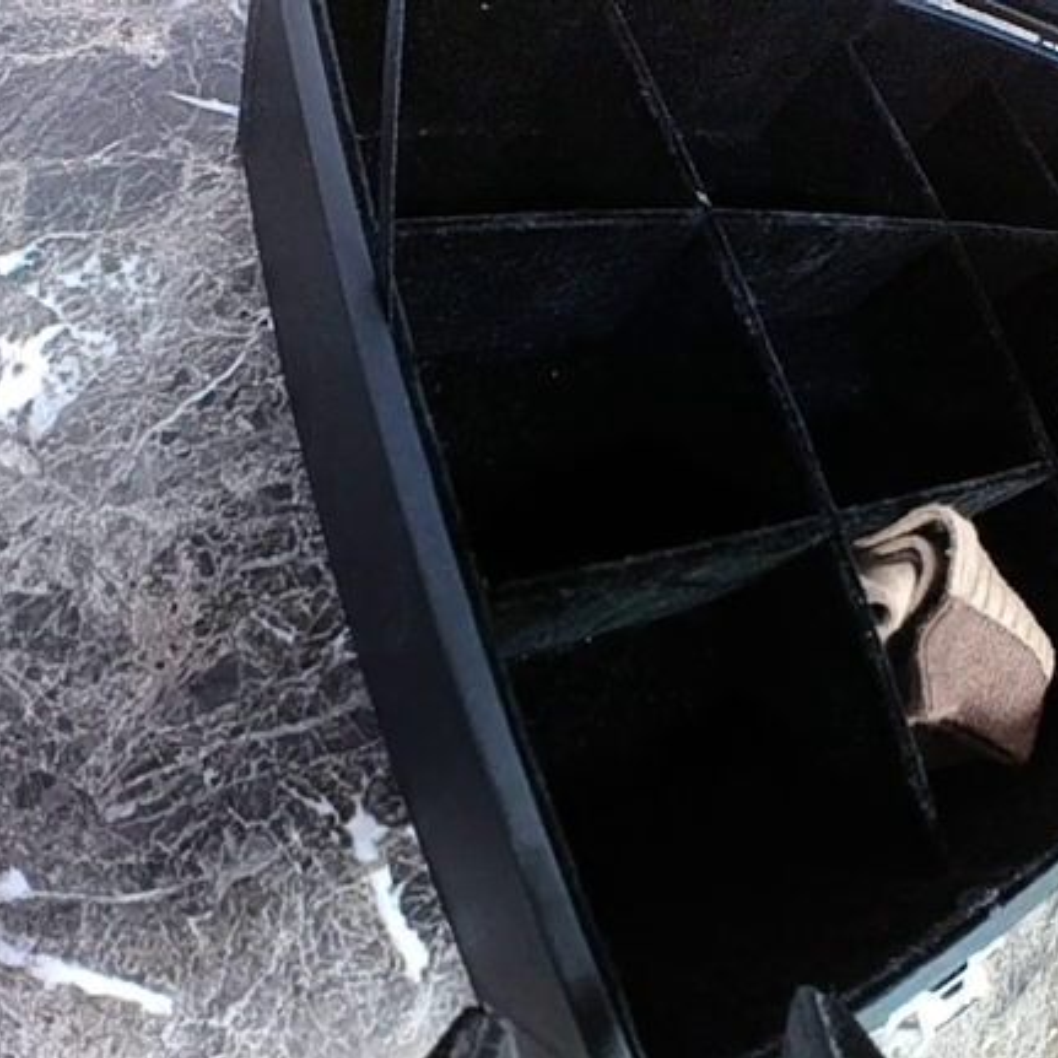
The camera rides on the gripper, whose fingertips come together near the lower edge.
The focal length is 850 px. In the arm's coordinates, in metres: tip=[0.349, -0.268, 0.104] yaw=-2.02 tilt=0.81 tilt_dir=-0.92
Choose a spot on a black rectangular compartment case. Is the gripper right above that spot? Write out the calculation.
Black rectangular compartment case: pixel (661, 293)
Spot straight below the gripper: (604, 1011)
Gap right in the picture ~ 0.030 m
Gap up in the picture ~ 0.143 m
Picture right, in the arm's axes = (cos(yaw), sin(yaw)) = (cos(-2.02), sin(-2.02)) = (-0.434, -0.901)
Picture up, in the arm's axes = (-sin(yaw), cos(yaw)) = (0.901, -0.434)
Move = gap right * picture right + gap up * picture up = 0.030 * (-0.434, -0.901) + 0.143 * (0.901, -0.434) = (0.116, -0.089) m
Target = tip + move = (0.349, -0.268) + (0.116, -0.089) = (0.465, -0.357) m
Length of the move = sqrt(0.116**2 + (-0.089)**2) = 0.146 m
Lined up (within 0.02 m)? 0.146 >= 0.02, so no
